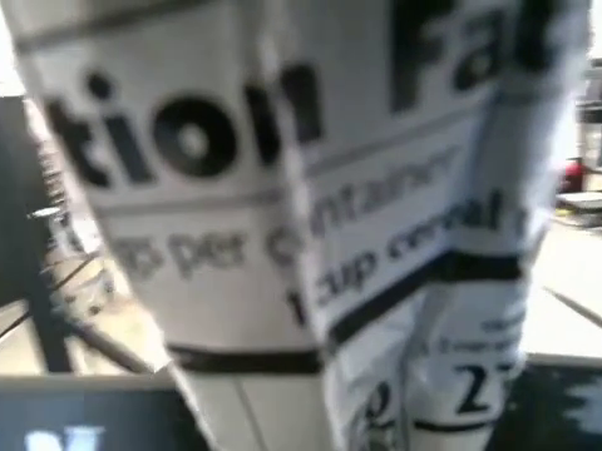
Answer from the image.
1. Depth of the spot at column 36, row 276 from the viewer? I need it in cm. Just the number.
53.7
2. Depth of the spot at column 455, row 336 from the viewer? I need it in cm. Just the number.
6.4
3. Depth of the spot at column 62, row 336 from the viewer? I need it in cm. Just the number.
56.5
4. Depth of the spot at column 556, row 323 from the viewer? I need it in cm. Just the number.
239.2
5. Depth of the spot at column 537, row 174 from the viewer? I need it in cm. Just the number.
5.8
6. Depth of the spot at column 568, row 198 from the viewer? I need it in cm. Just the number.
426.2
